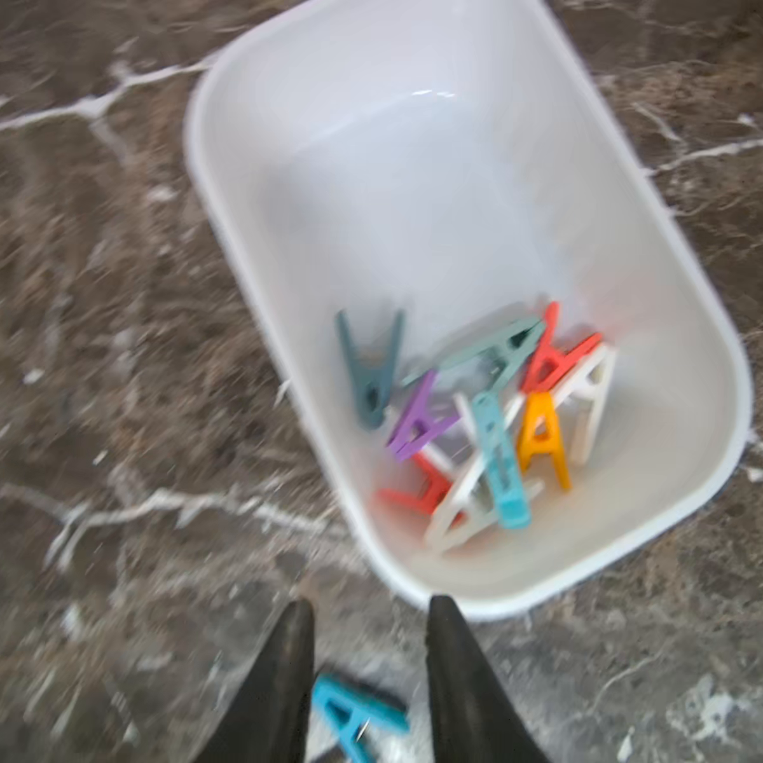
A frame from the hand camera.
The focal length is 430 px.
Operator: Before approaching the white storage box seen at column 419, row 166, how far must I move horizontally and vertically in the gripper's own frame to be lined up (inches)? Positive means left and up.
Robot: -1.1, 3.2
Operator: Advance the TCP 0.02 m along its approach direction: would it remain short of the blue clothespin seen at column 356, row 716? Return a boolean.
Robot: true
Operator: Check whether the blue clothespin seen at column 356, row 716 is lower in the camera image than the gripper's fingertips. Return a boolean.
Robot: true
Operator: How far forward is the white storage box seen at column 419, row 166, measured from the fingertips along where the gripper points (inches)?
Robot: 8.1
